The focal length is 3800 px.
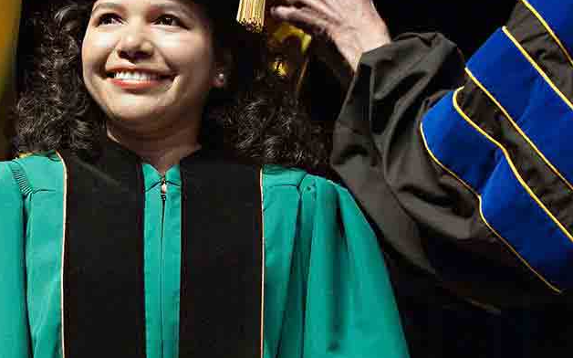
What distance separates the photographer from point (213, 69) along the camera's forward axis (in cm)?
756

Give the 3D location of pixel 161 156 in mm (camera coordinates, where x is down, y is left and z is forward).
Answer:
(-44, 247, 7488)

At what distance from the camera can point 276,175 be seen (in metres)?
7.38

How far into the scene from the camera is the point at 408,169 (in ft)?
23.4

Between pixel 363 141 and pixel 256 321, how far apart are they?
0.54 m

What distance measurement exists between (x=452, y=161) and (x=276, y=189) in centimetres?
44

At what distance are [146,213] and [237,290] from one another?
0.29m

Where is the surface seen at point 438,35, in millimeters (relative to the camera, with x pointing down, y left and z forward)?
(-287, -304, 7618)

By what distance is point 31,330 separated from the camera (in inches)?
276

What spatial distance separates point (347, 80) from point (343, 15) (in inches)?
6.5

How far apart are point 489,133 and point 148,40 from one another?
74cm

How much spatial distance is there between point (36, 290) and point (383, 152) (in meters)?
0.72

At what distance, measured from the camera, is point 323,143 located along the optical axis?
7.85 meters

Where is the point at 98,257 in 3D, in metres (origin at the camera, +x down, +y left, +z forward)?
(0.14, 0.35, 7.04)

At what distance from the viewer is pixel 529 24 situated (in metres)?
7.09

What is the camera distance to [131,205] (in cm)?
719

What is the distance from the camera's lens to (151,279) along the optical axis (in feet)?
23.3

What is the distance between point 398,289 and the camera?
7.73m
